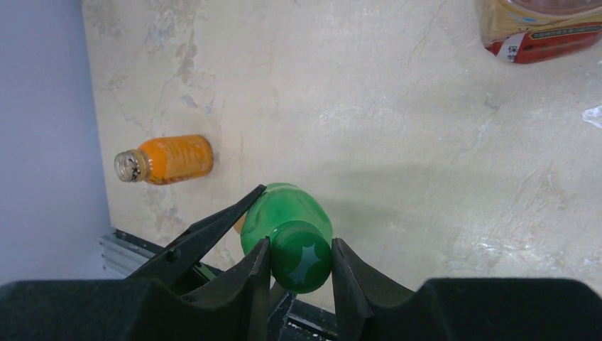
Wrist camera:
Express the location of the bottle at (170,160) relative to the camera as a 3D vector in inches, with the axes being x right, y up, z backward.

(-6.7, 0.7, -15.2)

